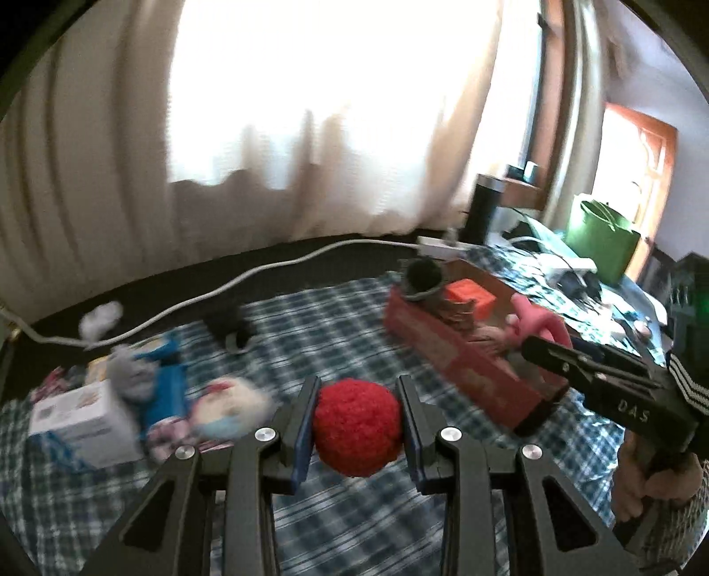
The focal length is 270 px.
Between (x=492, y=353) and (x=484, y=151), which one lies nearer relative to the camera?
(x=492, y=353)

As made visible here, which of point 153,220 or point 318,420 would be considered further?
point 153,220

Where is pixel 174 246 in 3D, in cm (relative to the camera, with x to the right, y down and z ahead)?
(-31.8, -11.3, 38.6)

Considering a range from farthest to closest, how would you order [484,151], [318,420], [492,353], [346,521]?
1. [484,151]
2. [492,353]
3. [346,521]
4. [318,420]

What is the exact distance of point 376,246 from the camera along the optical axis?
1.790ft

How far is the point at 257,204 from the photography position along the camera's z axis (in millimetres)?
426

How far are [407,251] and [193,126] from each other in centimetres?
46.0

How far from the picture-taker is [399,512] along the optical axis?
0.172 metres

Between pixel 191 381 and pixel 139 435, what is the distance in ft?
0.291

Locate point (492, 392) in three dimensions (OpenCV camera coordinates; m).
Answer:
(0.139, 0.083, 0.249)

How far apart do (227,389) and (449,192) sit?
570 millimetres

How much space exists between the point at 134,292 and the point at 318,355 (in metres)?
0.349

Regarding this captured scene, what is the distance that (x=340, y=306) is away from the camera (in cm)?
38.0

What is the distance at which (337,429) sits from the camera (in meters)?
0.090

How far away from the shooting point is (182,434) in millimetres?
160

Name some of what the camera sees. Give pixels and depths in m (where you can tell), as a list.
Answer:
- pale fluffy toy [231,408]: 0.186 m
- grey soft toy [129,370]: 0.165 m
- blue-and-white checked cloth [337,328]: 0.344 m
- red crocheted ball [357,426]: 0.090 m
- white carton [84,421]

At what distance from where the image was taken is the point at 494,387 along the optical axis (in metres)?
0.245

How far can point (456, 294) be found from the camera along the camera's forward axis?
13.46 inches
